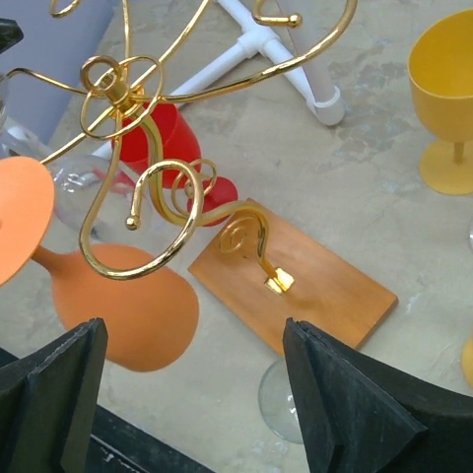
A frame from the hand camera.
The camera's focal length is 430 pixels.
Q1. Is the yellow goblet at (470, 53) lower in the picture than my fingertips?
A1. no

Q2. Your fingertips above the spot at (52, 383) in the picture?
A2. yes

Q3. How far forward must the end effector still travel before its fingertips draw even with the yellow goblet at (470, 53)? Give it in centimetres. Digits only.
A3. 27.4

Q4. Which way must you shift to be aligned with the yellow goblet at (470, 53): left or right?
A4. right

